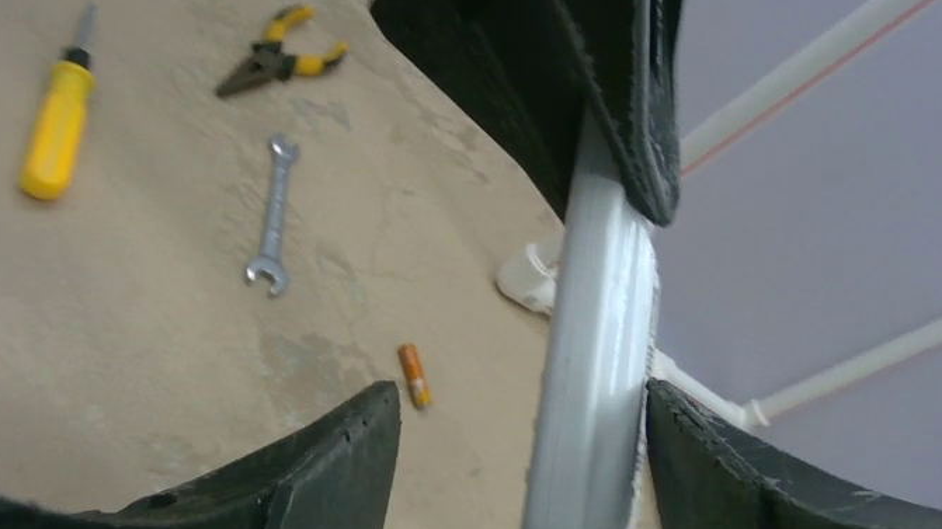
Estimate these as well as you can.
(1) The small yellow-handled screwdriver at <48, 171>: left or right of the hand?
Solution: Left for the small yellow-handled screwdriver at <48, 171>.
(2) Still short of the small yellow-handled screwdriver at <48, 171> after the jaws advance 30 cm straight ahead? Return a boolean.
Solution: false
